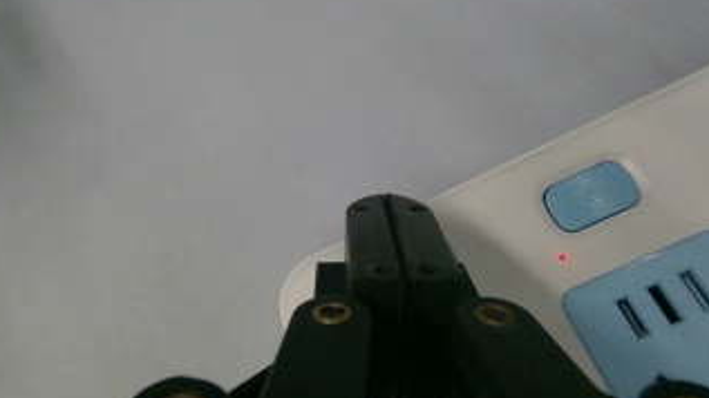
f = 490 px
> open gripper how much for the blue switch seen at (598,193), in millimetres?
11 mm
> how long the blue switch seen at (598,193) in real life
Measure in millimetres.
18 mm
> How far apart, point to point, are the blue switch seen at (598,193) and the power strip seen at (634,229), in millimetres?
10 mm
